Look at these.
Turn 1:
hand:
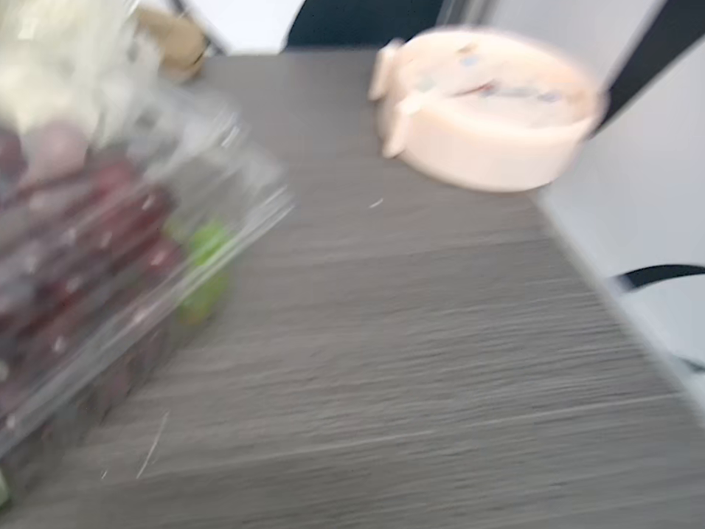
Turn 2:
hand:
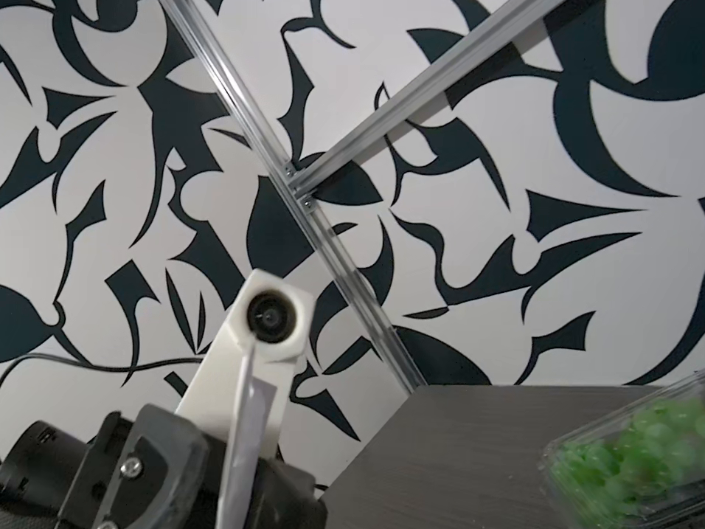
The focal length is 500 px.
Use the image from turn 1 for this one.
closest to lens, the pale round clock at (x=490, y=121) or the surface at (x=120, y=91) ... the surface at (x=120, y=91)
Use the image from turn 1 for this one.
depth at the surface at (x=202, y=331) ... 0.216 metres
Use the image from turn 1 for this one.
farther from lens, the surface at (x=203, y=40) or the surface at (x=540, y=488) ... the surface at (x=203, y=40)
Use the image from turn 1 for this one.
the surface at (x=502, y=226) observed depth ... 0.325 metres
